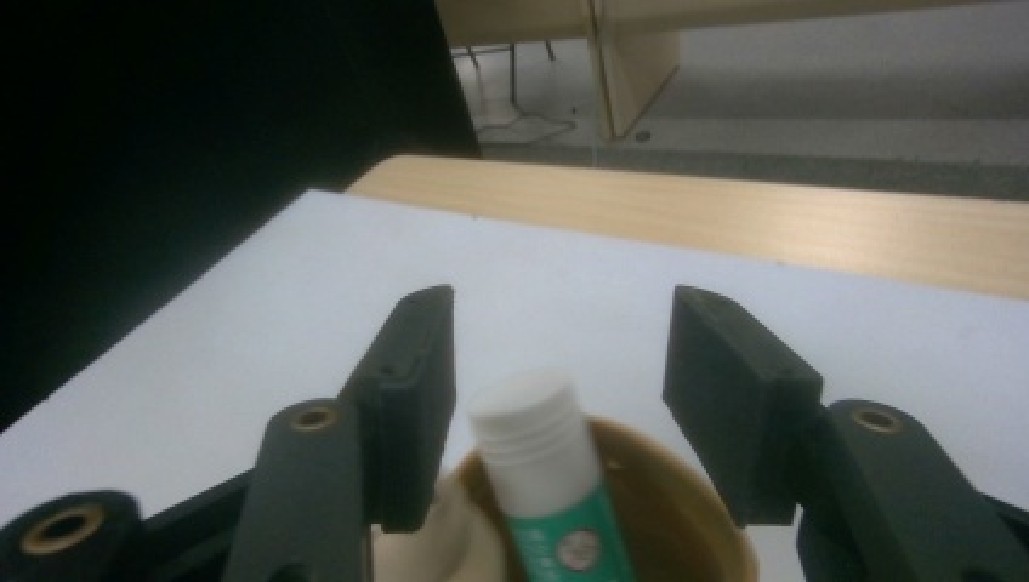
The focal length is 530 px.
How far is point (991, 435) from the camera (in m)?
0.18
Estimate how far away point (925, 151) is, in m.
1.32
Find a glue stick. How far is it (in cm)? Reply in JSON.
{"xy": [537, 452], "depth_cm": 11.8}
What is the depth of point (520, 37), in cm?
163.4
